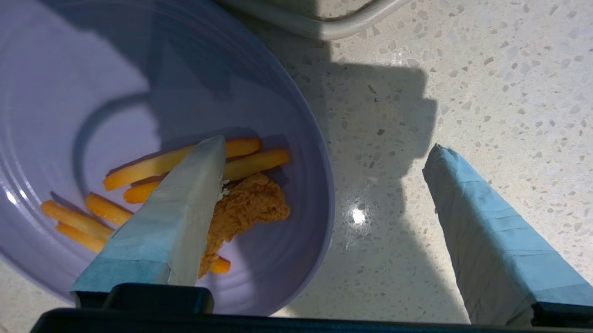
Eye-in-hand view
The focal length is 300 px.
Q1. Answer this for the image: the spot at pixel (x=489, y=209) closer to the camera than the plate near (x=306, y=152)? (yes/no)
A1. yes

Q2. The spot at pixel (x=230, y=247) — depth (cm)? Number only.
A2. 18.4

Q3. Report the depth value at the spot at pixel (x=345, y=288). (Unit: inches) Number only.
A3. 7.8

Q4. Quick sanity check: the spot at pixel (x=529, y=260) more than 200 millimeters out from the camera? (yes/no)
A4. no

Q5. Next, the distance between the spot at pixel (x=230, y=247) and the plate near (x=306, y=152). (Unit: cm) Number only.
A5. 8.1

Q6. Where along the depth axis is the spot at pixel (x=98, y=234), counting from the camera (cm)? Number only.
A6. 17.9

